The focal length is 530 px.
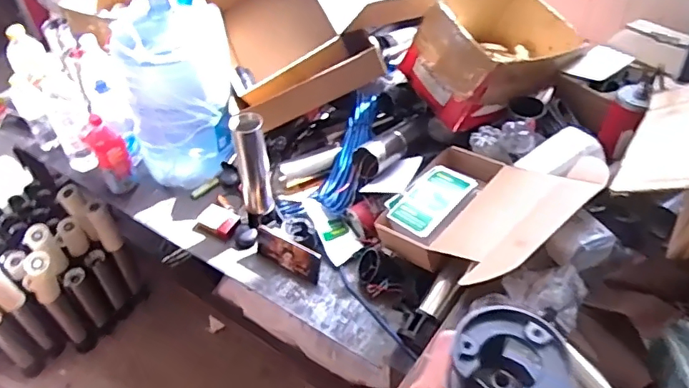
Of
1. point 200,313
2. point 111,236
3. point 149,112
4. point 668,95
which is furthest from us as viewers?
point 200,313

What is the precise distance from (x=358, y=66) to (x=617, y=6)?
2.529 feet

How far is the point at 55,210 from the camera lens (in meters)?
1.72

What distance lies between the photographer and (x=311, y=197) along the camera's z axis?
1.24 meters

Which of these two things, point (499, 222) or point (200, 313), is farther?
point (200, 313)

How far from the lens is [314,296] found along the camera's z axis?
111.1 centimetres

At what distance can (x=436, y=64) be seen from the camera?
119.6cm

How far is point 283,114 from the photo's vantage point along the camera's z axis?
120.6cm

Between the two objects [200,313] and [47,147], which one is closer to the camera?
[47,147]

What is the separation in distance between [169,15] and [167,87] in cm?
16.2

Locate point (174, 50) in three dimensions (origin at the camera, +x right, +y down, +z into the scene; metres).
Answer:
(-0.383, -0.321, 1.150)

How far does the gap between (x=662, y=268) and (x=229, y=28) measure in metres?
1.13

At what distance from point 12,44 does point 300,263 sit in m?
1.10

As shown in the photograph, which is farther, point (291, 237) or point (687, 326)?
point (291, 237)

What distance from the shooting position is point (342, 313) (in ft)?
3.54

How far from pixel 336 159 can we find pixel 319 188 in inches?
3.09

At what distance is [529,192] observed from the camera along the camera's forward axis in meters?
1.02

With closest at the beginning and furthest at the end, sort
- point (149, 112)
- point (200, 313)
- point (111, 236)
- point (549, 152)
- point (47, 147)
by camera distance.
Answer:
point (549, 152)
point (149, 112)
point (47, 147)
point (111, 236)
point (200, 313)

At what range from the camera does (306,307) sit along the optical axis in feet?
3.59

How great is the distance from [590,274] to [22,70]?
58.56 inches

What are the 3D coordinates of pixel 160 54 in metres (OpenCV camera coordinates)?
(-0.409, -0.309, 1.137)

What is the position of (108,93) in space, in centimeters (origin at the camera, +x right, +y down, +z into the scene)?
(-58.3, -24.8, 125.7)

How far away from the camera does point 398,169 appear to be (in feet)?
3.99
